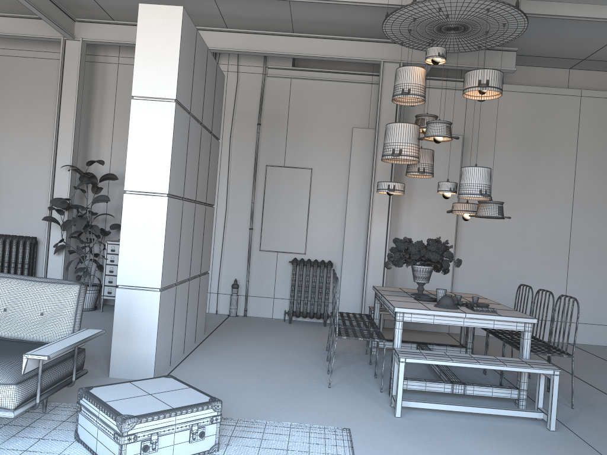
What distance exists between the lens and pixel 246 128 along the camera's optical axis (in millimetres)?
8154

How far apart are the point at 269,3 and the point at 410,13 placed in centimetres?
232

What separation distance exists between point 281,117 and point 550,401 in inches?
219

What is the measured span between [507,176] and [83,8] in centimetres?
674

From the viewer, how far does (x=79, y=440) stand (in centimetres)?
319

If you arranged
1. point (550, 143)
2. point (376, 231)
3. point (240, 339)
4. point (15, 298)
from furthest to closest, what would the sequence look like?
point (550, 143) → point (376, 231) → point (240, 339) → point (15, 298)

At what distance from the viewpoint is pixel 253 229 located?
8.14 m

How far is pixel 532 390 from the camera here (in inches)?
203

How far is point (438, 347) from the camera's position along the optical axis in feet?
20.3

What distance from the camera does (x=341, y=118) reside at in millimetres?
8112

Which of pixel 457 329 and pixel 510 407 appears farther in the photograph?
pixel 457 329

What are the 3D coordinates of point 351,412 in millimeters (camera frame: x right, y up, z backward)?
(379, -1453, -4122)

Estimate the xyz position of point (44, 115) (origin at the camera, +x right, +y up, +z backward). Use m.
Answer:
(-4.06, 1.75, -8.24)

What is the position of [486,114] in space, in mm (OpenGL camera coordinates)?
(2802, 1739, -8054)

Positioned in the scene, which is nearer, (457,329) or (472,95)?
(472,95)

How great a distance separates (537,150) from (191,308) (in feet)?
18.7

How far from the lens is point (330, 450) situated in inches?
133

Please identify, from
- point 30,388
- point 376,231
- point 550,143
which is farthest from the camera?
point 550,143

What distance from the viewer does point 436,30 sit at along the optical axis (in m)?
5.69

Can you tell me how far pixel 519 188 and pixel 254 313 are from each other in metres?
4.50

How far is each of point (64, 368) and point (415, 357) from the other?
2514mm

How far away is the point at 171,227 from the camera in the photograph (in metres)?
4.69

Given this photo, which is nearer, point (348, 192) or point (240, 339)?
point (240, 339)
